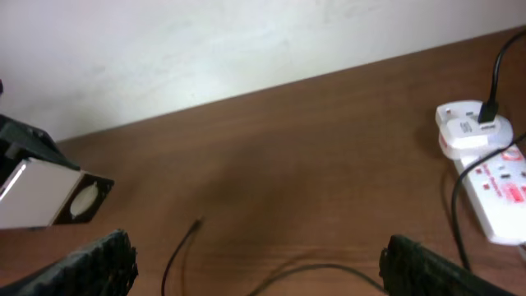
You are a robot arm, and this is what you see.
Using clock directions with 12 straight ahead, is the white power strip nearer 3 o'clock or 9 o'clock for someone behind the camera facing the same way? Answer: 3 o'clock
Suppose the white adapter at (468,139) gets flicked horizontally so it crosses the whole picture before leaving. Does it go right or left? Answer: left
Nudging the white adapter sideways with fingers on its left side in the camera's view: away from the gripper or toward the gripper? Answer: away from the gripper
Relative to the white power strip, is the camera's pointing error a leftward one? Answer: yes
